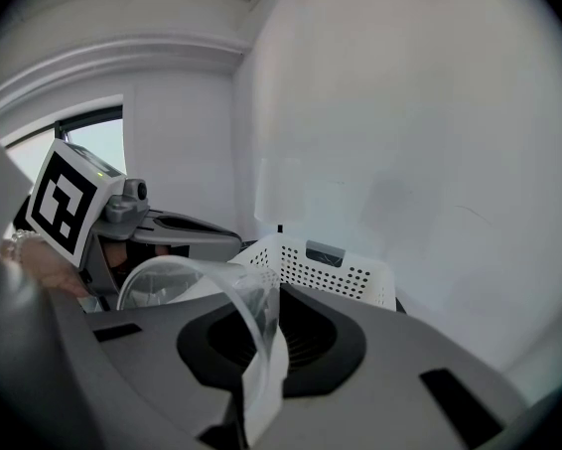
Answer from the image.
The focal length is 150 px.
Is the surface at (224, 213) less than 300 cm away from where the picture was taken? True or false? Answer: true
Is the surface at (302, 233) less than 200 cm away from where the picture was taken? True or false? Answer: true
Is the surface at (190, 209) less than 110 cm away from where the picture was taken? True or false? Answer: false
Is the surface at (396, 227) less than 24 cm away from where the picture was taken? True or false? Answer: false
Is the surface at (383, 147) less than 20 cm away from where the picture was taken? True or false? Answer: false
